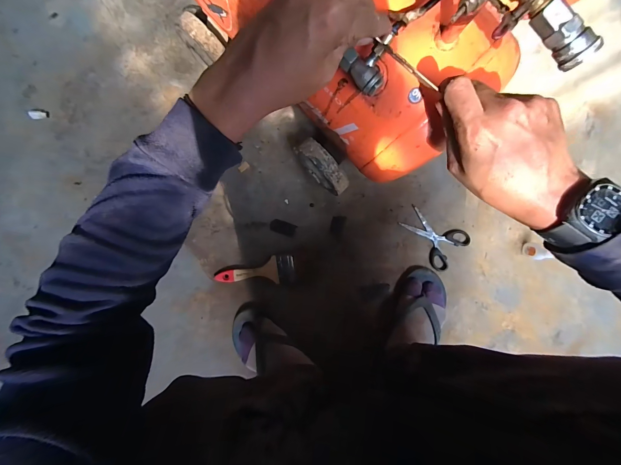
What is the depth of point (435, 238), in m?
0.558
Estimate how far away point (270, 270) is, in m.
0.534
